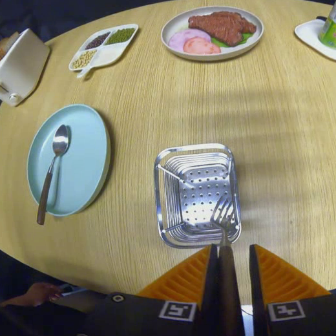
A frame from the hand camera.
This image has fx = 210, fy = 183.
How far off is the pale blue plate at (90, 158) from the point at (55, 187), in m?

About 0.103 metres, straight-line.

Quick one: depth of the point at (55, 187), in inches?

Somewhere near 14.2 inches.

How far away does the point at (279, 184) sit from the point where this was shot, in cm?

25.7 centimetres or so.

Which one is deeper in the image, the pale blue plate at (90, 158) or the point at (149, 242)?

The pale blue plate at (90, 158) is the farther one.

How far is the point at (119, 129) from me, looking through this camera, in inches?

I'd say 13.7 inches.

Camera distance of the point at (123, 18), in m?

Depth: 0.468 metres.

